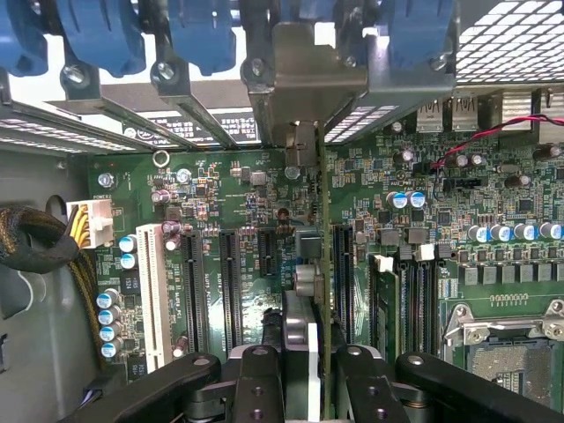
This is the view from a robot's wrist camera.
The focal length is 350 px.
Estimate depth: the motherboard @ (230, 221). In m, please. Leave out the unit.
0.189
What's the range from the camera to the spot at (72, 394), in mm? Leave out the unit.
174
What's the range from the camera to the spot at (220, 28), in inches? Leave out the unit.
2.6
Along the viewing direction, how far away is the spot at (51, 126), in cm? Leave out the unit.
10.5
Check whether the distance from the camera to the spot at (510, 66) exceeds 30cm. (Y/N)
N
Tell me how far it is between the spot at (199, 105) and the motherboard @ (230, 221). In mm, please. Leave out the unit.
103
